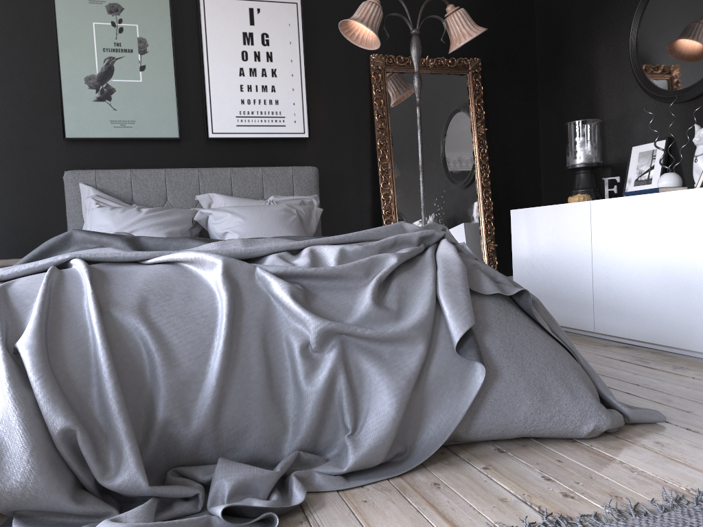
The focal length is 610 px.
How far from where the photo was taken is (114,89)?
14.1ft

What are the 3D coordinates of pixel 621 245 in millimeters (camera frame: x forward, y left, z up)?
(3609, -1602, 180)

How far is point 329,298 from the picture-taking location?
6.75 feet

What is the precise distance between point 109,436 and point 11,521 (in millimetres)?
335

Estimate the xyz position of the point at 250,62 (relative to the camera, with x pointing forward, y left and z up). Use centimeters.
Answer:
(457, 76, 160)

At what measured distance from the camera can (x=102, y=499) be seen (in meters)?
1.65

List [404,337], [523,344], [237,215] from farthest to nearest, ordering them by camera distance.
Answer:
[237,215] → [523,344] → [404,337]

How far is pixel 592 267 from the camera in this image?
3867mm

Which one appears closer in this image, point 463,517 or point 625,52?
point 463,517

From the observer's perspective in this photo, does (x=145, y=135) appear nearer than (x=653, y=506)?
No

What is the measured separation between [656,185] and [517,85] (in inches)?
68.8

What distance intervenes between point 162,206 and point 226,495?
3069 mm

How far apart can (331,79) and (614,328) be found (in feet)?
9.17

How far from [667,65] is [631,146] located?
576 mm

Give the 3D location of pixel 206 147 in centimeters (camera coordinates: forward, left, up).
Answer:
(455, 108, 96)

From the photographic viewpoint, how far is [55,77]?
4.23 m

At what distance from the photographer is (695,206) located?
310 cm

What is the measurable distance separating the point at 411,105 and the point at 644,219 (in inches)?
86.8

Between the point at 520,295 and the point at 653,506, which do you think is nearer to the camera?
the point at 653,506

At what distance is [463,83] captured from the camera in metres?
5.11

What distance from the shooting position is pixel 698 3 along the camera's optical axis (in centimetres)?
372

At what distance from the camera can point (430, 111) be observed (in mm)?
5007

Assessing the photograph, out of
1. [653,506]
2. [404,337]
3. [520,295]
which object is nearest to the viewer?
[653,506]
